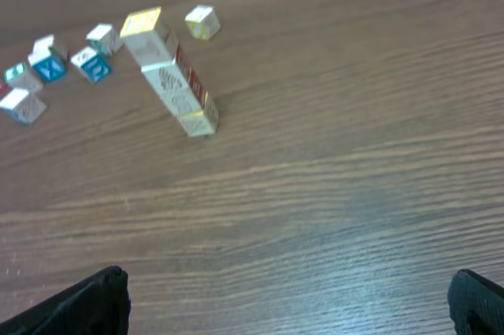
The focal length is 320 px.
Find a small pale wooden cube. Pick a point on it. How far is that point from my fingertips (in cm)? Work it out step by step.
Where the fingertips would meet: pixel (295, 285), depth ≈ 9.5 cm
Small pale wooden cube: pixel (148, 37), depth ≈ 24.3 cm
Forward = object depth - fingertip depth = 24.3 - 9.5 = 14.8 cm
Right of the fingertips ≈ -11.3 cm
Down from the fingertips ≈ -13.5 cm
Distance = √(forward² + right² + down²) = √(14.8² + (-11.3)² + (-13.5)²) = 23.0 cm
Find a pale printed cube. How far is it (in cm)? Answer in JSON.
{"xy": [104, 41], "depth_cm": 45.1}
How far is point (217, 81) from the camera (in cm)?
38.5
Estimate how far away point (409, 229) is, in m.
0.237
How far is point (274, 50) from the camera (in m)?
0.396
